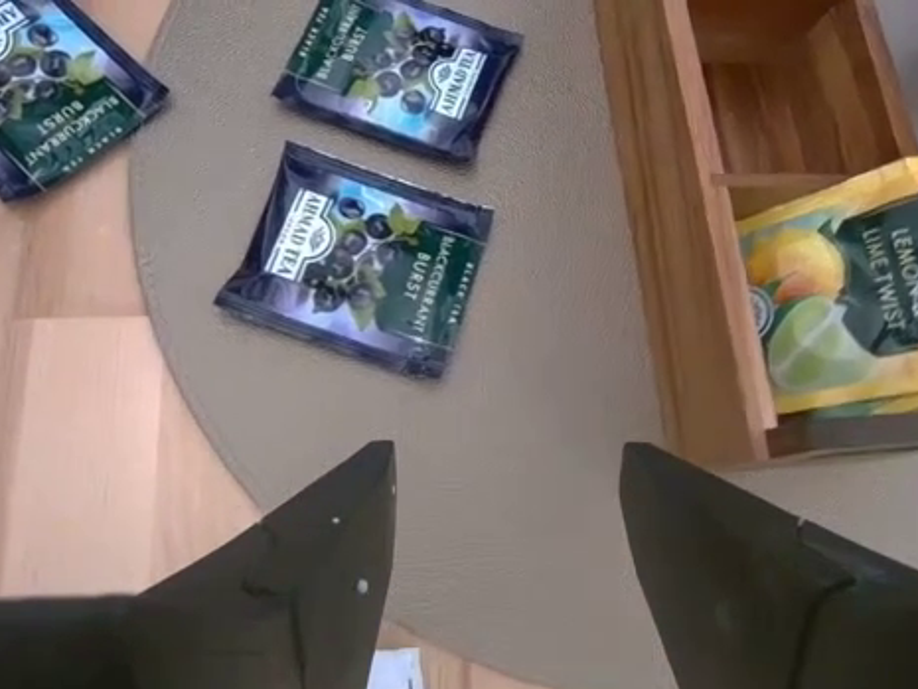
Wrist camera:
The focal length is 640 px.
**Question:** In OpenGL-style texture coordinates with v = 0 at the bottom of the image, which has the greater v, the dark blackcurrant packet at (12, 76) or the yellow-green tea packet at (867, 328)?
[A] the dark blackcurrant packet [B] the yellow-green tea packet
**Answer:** A

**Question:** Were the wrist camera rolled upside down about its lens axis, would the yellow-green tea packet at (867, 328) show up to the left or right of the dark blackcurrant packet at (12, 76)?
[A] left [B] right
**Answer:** A

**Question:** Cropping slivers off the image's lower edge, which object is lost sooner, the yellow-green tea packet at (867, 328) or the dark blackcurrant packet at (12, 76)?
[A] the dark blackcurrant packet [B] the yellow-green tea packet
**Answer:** B

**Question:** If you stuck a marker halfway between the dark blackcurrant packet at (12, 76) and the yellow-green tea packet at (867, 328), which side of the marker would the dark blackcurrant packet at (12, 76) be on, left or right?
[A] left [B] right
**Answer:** A

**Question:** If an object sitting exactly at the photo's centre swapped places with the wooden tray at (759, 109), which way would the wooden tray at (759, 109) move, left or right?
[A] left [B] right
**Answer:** A

